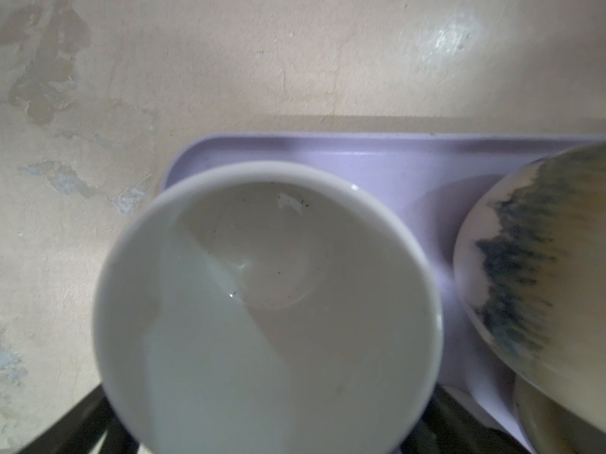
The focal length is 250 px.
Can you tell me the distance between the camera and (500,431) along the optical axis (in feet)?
0.50

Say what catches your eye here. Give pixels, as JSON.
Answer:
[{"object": "lavender mug", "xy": [266, 314]}]

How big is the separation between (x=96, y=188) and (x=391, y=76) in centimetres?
17.2

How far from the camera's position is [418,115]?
0.14m

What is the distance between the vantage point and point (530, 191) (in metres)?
0.11

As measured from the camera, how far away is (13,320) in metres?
0.14

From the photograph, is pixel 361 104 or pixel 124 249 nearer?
pixel 124 249

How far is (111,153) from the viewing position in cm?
12.7

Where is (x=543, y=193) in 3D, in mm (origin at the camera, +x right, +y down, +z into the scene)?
(85, -12, 104)

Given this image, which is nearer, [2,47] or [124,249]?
[124,249]

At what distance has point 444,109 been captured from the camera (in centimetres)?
14.6

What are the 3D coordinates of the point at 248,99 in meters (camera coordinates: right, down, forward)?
(-0.030, -0.064, 0.131)

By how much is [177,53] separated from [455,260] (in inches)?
6.76

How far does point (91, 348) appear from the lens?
149mm

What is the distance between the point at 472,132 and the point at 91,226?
0.22m

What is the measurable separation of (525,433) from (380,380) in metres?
0.12

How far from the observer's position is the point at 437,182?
0.15 meters

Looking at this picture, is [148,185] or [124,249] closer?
[124,249]
